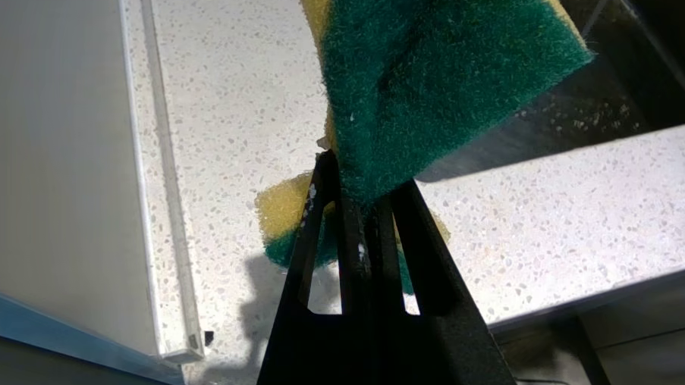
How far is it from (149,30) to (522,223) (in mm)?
305

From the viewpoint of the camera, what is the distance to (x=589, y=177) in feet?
1.16

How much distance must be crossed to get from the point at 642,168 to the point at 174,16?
37.2 cm

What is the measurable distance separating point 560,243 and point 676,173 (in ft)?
0.36

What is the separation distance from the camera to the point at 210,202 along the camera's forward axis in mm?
325

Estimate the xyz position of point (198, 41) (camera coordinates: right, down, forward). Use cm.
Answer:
(-11.4, -12.0, 37.9)

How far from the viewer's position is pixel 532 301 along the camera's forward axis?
0.31 metres

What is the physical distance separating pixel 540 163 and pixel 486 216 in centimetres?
6.0

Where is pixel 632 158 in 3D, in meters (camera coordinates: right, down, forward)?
(0.207, -0.025, 0.362)

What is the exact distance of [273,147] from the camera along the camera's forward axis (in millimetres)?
349

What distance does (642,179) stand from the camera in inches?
13.98

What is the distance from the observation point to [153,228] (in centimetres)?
30.1

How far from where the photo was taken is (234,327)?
0.964 feet

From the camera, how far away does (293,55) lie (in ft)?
1.27
